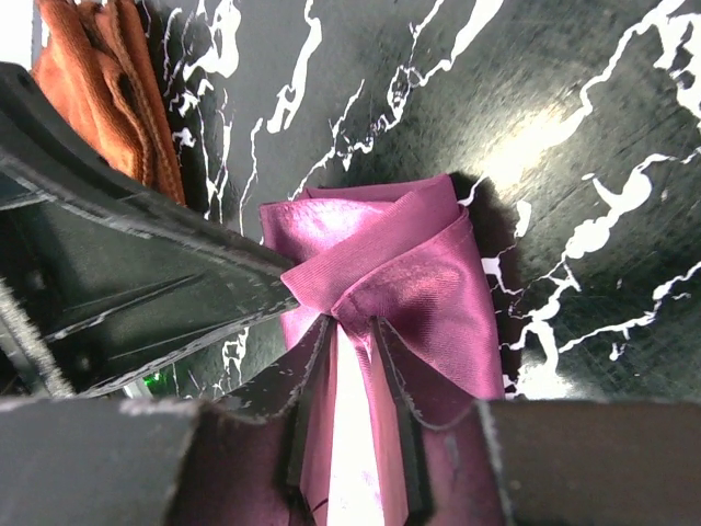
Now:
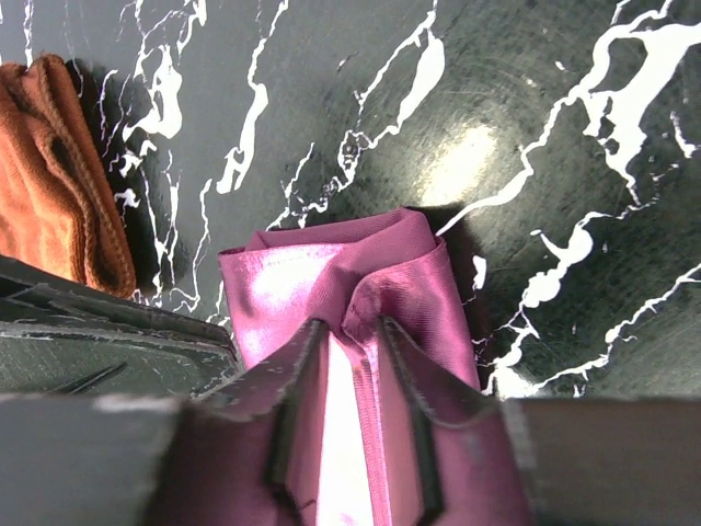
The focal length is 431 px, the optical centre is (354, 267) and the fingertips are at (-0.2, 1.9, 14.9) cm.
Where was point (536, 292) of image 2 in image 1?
[581, 241]
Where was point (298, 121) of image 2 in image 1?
[350, 57]
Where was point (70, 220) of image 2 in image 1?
[131, 155]
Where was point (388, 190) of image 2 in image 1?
[435, 129]
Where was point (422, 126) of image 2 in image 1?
[476, 60]
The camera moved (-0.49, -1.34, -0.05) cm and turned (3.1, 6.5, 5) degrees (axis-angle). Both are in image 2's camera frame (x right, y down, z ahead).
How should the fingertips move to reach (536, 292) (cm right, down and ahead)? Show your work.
Match in image 1: (581, 241)
Lens distortion: small
Without the rotation = (581, 241) rotated by (-3.1, -6.5, -5) degrees = (519, 248)
Parallax in y = 248 - 292 = -44 px
Pixels from centre = 248 - 267 = -19 px
Depth = (focal length · move down - pixels from centre · move ahead) / parallax = (431 · (-1.34) - (-19) · (-0.05)) / (-44) = (-577.54 - 0.95) / (-44) = -578.49 / (-44) = 13.1 cm
Right of the camera = (x - centre x) · depth / focal length = (536 - 354) · 13.1 / 431 = 5.5 cm
Down from the camera = (y - centre y) · depth / focal length = (292 - 267) · 13.1 / 431 = 0.8 cm
Offset = (right, down, depth) - fingertips = (5.5, 0.8, 13.1) - (-0.2, 1.9, 14.9) = (5.7, -1.1, -1.8) cm
Between the fingers? no
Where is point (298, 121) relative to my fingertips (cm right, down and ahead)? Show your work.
Match in image 1: (350, 57)
Lens distortion: small
Without the rotation = (350, 57) rotated by (-3.1, -6.5, -5) degrees = (284, 86)
Parallax in y = 86 - 121 = -35 px
Pixels from centre = 86 - 267 = -181 px
Depth = (focal length · move down - pixels from centre · move ahead) / parallax = (431 · (-1.34) - (-181) · (-0.05)) / (-35) = (-577.54 - 9.05) / (-35) = -586.59 / (-35) = 16.8 cm
Right of the camera = (x - centre x) · depth / focal length = (298 - 354) · 16.8 / 431 = -2.2 cm
Down from the camera = (y - centre y) · depth / focal length = (121 - 267) · 16.8 / 431 = -5.7 cm
Offset = (right, down, depth) - fingertips = (-2.2, -5.7, 16.8) - (-0.2, 1.9, 14.9) = (-2.0, -7.6, 1.9) cm
Between the fingers? no
